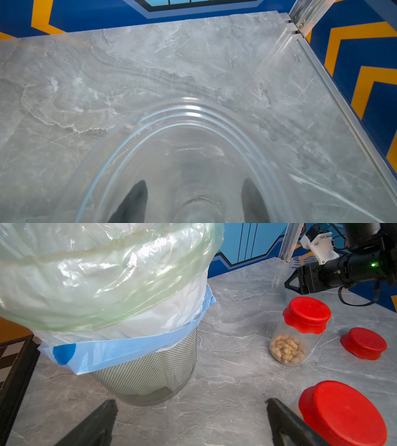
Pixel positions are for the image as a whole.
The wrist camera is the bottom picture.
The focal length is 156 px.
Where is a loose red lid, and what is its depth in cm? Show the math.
Pixel: (363, 342)
Opposite edges: (355, 356), (371, 331)
Span in the image = sqrt((371 - 355)**2 + (356 - 331)**2) = 30 px
Physical span ~ 7.0 cm
Distance from the camera = focal length * physical span / span in the image = 156 * 7.0 / 30 = 36.4 cm
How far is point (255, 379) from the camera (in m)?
0.334
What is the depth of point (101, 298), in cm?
10.7
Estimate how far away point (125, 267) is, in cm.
10.2
